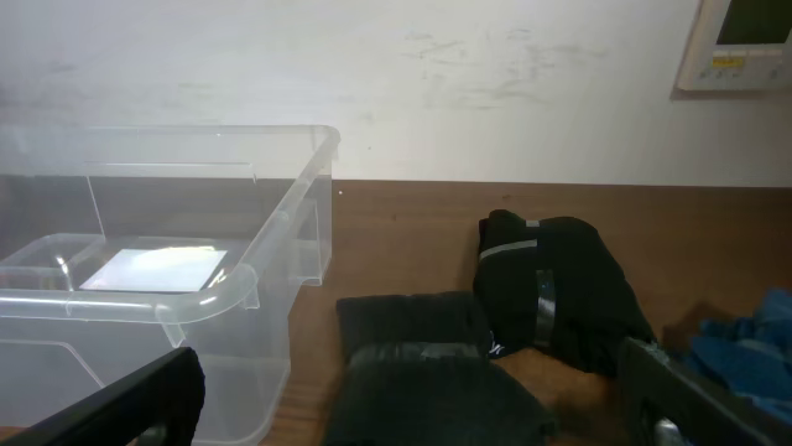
Compared with panning left, does panning the camera right carry less or more chance of the black garment at pixel [595, 316] blocking the middle of the view?
more
If the black garment at pixel [595, 316] were slid straight up to the top edge of the photo, would it still be in the right half?
yes
